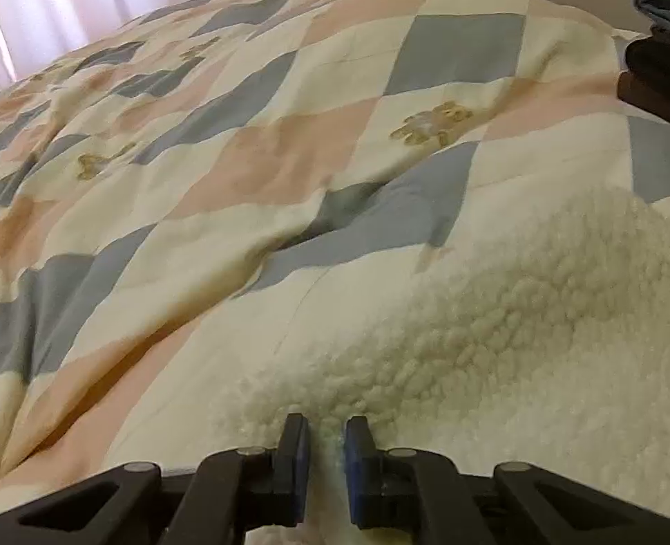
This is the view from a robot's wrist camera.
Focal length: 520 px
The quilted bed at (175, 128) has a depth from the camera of 51.8 centimetres.
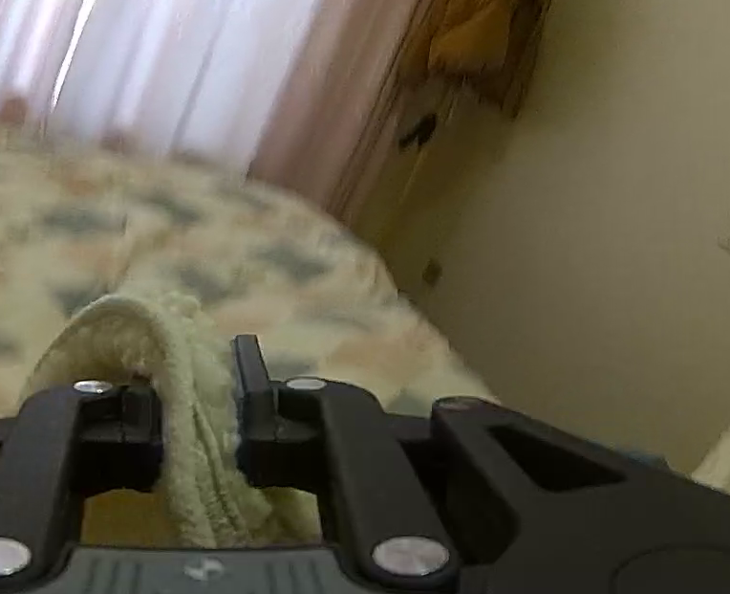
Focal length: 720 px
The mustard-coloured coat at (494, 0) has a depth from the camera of 207.8 centimetres.
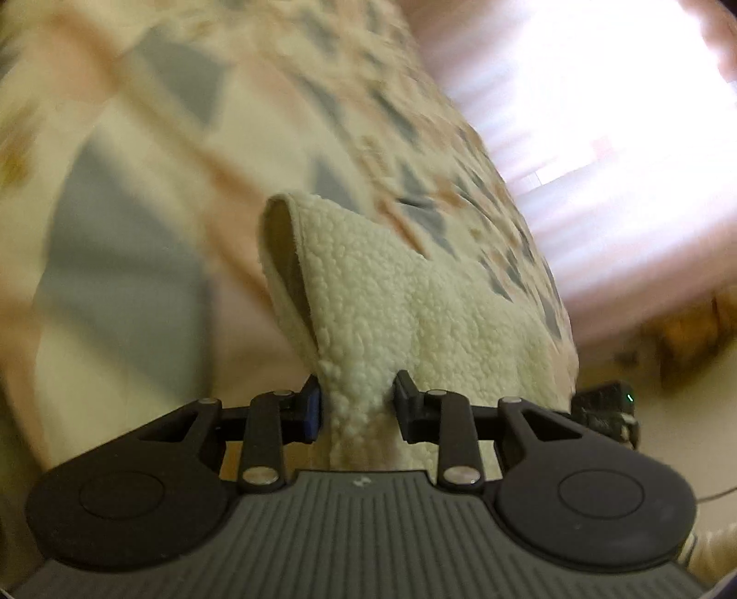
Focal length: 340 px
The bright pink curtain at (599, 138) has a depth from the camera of 138.6 centimetres.
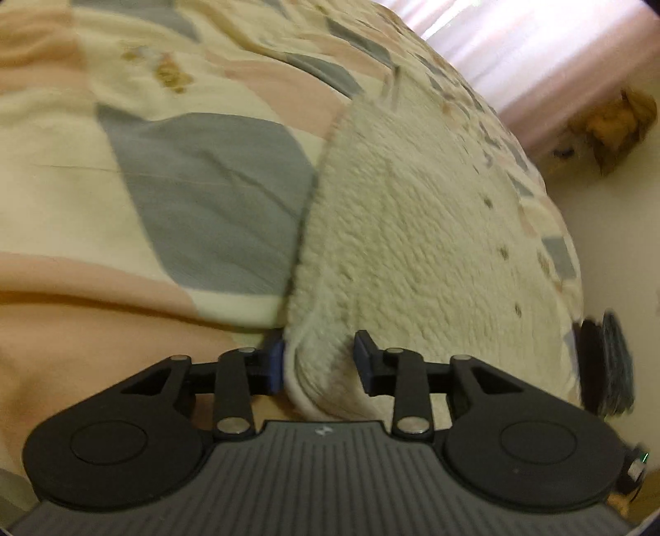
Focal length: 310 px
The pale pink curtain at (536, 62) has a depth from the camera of 123.7 centimetres.
